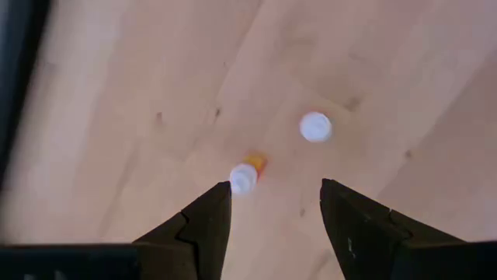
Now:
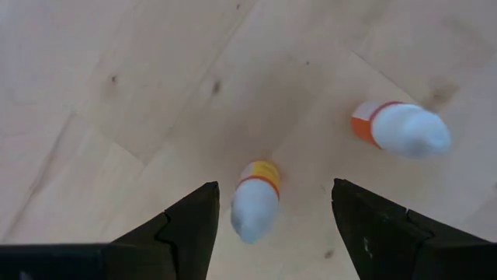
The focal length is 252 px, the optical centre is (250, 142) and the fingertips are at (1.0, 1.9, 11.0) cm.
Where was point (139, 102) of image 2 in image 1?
[174, 127]
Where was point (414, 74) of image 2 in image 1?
[335, 89]
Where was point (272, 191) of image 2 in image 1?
[256, 174]
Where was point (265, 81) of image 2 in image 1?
[246, 104]
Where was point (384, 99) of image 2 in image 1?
[319, 108]
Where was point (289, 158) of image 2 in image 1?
[268, 148]
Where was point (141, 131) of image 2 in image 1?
[178, 144]
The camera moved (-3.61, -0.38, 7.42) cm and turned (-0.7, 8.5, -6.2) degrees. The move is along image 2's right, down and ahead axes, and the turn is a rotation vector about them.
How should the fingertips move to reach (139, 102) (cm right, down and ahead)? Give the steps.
Same point in image 1: (174, 127)
Lens distortion: small
Corrected for the turn = (174, 127) rotated by (0.7, -8.5, 6.2) degrees = (133, 112)
Shift in y = 112 - 102 = 10 px
Pixels from centre = 112 - 142 = -30 px
Depth = (focal length · move down - pixels from centre · move ahead) / shift = (252 · (-0.38) - (-30) · 7.42) / 10 = (-95.76 - (-222.6)) / 10 = 126.84 / 10 = 12.7 cm
Right of the camera = (x - centre x) · depth / focal length = (139 - 250) · 12.7 / 252 = -5.6 cm
Down from the camera = (y - centre y) · depth / focal length = (102 - 142) · 12.7 / 252 = -2.0 cm
From the fingertips = (right, down, depth) - fingertips = (-5.6, -2.0, 12.7) - (1.0, 1.9, 11.0) = (-6.6, -3.9, 1.7) cm
Between the fingers? no
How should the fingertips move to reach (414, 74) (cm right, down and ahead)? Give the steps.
Same point in image 1: (335, 89)
Lens distortion: small
Corrected for the turn = (335, 89) rotated by (0.7, -8.5, 6.2) degrees = (300, 95)
Shift in x = 300 - 414 = -114 px
Pixels from centre = 300 - 250 = 50 px
Depth = (focal length · move right - pixels from centre · move ahead) / shift = (252 · (-3.61) - 50 · 7.42) / (-114) = (-909.72 - 371) / (-114) = -1280.72 / (-114) = 11.2 cm
Right of the camera = (x - centre x) · depth / focal length = (414 - 250) · 11.2 / 252 = 7.3 cm
Down from the camera = (y - centre y) · depth / focal length = (74 - 142) · 11.2 / 252 = -3.0 cm
From the fingertips = (right, down, depth) - fingertips = (7.3, -3.0, 11.2) - (1.0, 1.9, 11.0) = (6.3, -4.9, 0.2) cm
Between the fingers? no
